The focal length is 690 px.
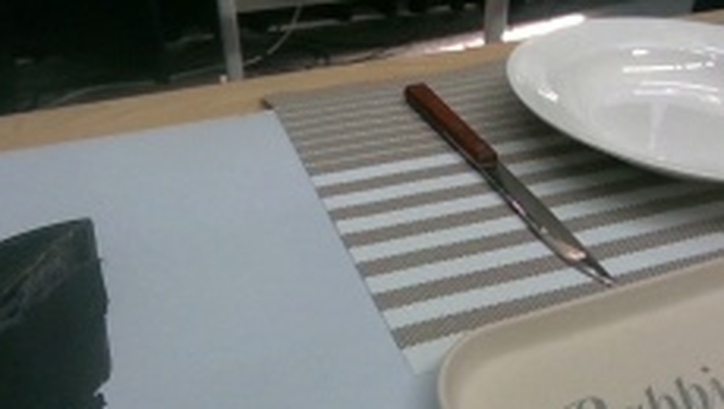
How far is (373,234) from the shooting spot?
0.329 m

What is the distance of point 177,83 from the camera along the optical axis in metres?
1.941

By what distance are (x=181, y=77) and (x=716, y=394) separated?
1901mm

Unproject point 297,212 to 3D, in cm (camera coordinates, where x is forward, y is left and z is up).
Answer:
(34.7, 3.3, -0.4)

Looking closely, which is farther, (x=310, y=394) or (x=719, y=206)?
(x=719, y=206)

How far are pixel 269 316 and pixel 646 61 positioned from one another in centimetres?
31.5

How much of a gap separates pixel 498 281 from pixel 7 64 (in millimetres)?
1879

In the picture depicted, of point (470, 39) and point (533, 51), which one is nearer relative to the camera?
point (533, 51)

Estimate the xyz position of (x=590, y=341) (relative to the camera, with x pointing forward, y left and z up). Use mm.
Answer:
(265, -89, -54)

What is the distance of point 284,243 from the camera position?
0.324m

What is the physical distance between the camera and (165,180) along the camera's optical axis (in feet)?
1.227

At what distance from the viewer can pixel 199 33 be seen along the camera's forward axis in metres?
2.133

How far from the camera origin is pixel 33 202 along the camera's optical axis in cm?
35.8

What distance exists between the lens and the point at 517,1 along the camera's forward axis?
2489 mm

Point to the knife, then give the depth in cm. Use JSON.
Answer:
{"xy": [508, 177], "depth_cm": 36.4}

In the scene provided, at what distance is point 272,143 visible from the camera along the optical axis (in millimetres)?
406

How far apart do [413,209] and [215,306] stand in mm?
113

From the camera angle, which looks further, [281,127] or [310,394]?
[281,127]
